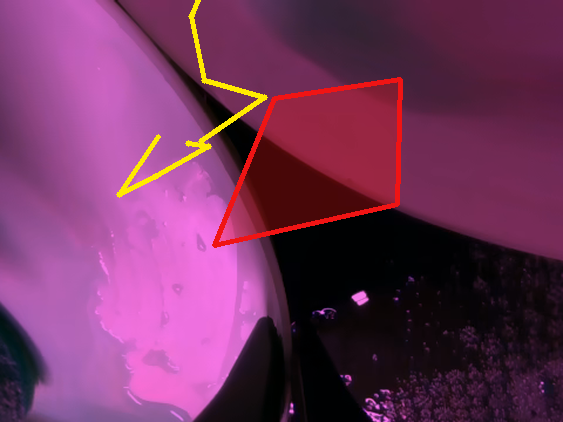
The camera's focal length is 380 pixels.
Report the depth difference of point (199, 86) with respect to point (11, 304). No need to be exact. -4 cm
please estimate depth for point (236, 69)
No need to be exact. 8 cm
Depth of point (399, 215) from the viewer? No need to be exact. 9 cm
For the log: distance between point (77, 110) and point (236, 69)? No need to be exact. 4 cm
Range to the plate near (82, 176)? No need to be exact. 9 cm
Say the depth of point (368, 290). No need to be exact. 10 cm
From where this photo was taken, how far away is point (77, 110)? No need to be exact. 9 cm
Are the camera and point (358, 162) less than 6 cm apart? No
